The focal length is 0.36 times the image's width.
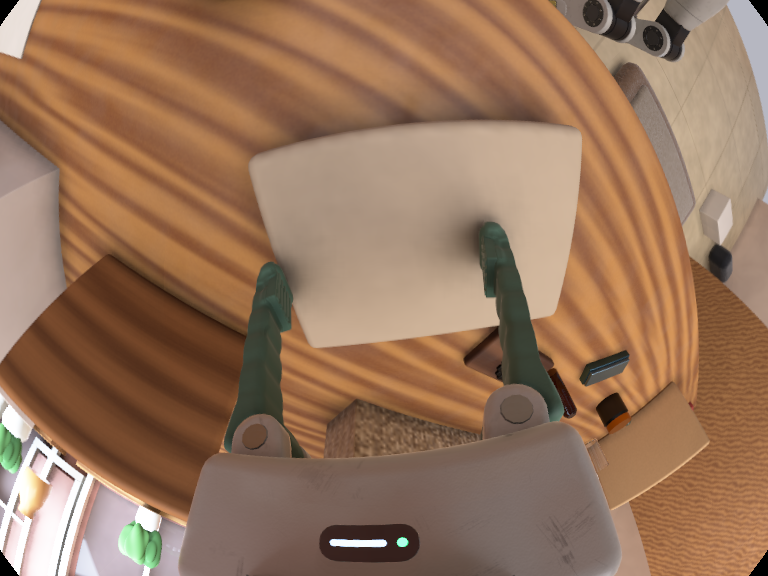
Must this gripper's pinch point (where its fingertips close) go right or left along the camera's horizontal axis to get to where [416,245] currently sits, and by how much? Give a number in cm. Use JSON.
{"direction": "right", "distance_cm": 2.3}

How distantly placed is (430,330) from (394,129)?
0.147 meters

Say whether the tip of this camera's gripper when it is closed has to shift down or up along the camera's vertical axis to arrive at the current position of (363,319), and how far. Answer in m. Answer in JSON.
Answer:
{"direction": "down", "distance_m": 0.040}

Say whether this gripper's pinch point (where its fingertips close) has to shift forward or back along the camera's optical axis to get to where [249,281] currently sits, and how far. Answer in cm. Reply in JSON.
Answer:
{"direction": "forward", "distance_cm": 6.4}

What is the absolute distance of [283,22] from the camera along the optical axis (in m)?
0.123

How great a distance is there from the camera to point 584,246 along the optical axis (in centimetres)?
22.6

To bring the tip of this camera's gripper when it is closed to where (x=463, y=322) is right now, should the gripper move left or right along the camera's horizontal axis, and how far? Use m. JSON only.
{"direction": "right", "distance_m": 0.065}

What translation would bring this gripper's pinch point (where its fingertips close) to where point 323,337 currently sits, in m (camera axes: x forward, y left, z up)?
(0.042, 0.046, -0.056)

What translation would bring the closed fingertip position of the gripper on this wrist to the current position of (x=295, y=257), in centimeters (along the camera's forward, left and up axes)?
(0.2, 5.6, 0.4)

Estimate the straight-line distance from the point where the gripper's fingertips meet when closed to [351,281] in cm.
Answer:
2.7

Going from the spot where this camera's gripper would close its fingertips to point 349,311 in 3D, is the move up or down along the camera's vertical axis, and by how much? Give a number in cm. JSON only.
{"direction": "down", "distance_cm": 3.4}

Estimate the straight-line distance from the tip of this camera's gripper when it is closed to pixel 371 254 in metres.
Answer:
0.008

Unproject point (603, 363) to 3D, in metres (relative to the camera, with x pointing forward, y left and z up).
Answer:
(0.319, -0.329, -0.113)

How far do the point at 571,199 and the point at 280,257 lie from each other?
0.204m

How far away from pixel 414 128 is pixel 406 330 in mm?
144

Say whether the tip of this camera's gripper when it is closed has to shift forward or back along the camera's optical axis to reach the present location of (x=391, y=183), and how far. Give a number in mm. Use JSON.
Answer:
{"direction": "back", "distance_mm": 22}

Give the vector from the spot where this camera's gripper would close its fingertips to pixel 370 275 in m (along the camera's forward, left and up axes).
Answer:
(0.011, 0.007, -0.008)

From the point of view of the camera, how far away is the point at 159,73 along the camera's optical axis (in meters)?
0.126

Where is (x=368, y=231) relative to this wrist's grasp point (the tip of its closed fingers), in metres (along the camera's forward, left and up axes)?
(-0.006, 0.007, 0.018)

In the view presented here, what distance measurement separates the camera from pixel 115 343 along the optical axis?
0.163 m
